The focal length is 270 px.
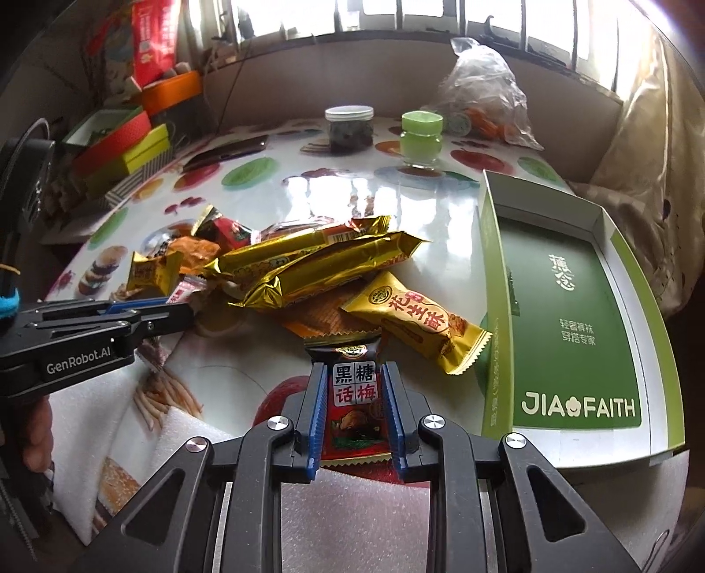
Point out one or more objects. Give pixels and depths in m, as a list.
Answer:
- open green box (569, 309): 0.150 m

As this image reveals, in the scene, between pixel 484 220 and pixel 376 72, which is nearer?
pixel 484 220

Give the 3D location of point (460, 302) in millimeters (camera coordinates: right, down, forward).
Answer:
(71, 2, 166)

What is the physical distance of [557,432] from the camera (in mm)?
103

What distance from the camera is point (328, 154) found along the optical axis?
34.4cm

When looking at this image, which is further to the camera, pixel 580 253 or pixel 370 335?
pixel 580 253

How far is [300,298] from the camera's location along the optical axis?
15.4 cm

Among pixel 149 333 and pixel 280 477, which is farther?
pixel 149 333

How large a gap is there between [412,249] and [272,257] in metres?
0.091

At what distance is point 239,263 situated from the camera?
16.5 cm

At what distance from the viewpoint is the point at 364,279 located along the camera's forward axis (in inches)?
6.80

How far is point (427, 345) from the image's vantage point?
136mm

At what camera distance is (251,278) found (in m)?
0.171

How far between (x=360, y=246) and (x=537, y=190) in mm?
195

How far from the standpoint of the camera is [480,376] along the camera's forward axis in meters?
0.133

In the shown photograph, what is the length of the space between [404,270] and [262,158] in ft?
1.037

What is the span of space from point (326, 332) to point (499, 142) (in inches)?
19.22

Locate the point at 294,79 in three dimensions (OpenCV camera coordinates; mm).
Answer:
(-136, -530, 483)
